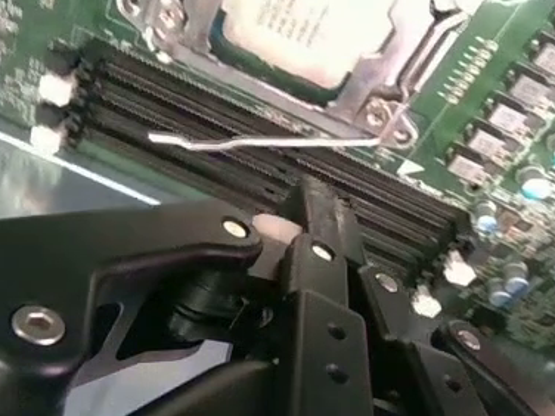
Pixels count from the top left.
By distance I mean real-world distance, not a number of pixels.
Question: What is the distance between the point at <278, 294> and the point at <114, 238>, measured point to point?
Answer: ~3.3 cm

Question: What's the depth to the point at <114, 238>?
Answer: ~9.1 cm

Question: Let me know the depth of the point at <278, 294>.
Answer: ~10.9 cm

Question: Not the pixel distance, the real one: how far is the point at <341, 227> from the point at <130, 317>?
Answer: ~5.9 cm

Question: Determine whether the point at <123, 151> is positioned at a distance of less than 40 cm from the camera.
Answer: yes

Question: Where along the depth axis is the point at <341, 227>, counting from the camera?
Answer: ~13.8 cm

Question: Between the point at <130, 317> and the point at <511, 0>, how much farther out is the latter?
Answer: ~6.8 cm

